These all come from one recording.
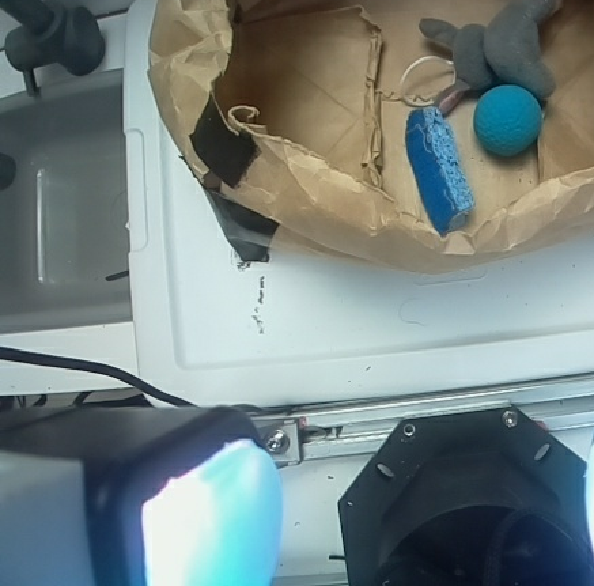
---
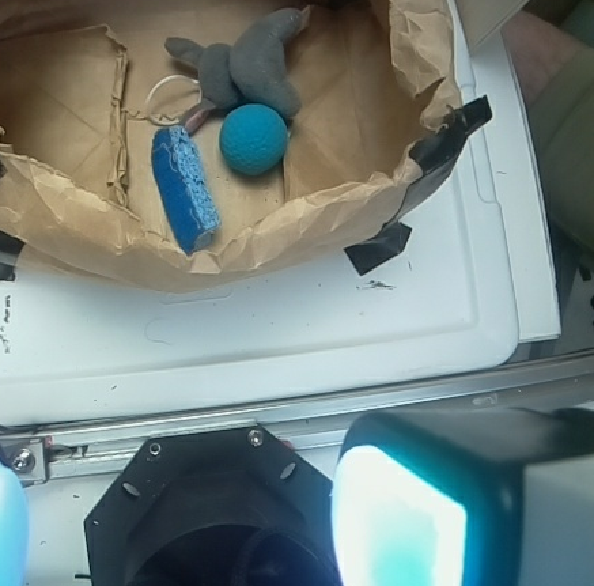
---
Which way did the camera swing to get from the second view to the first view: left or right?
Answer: left
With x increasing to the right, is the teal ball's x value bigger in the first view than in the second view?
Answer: yes
